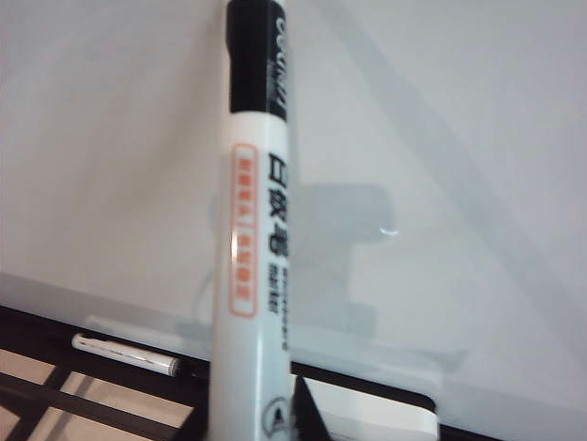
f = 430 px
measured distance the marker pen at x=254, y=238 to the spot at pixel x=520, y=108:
9.4 centimeters
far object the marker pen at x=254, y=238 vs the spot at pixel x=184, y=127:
the spot at pixel x=184, y=127
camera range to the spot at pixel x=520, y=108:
12.8 centimeters
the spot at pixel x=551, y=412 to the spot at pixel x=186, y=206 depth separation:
3.9 centimeters
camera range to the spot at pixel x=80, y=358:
41.1 centimeters
